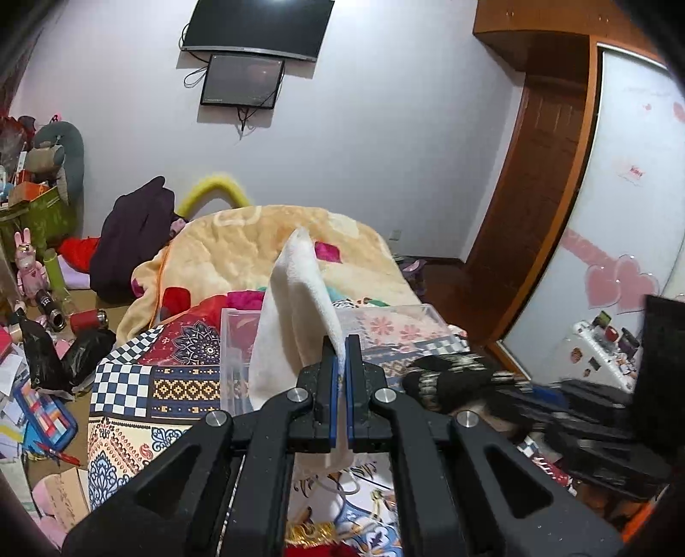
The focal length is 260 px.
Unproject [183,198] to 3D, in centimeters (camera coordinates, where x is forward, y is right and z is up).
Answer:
(127.2, -93.0, 45.5)

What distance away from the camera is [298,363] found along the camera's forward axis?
12.4 centimetres

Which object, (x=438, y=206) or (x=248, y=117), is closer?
(x=248, y=117)

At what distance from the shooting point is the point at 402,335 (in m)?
0.442

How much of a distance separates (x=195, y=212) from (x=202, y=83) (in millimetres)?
756

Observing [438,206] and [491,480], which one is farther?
[438,206]

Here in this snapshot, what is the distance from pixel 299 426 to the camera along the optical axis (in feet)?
0.227

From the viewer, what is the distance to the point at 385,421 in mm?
71

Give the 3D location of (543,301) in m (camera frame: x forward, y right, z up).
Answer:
(1.113, 1.070, -0.132)

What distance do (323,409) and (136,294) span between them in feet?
2.155

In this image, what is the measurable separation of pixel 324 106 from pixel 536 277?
4.932 ft

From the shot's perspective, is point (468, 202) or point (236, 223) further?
point (468, 202)

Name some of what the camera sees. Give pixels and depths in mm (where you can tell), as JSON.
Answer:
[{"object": "orange blanket", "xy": [240, 253], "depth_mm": 695}, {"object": "clear plastic bin", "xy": [385, 319]}, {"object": "white cloth", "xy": [296, 312], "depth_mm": 116}, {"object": "patterned bedspread", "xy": [129, 385], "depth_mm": 206}, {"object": "wardrobe", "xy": [621, 214]}]

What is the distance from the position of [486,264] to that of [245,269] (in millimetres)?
2138

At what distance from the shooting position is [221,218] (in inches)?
29.27

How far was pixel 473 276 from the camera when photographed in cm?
227.9

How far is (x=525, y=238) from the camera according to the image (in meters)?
1.730

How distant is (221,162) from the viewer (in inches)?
49.70
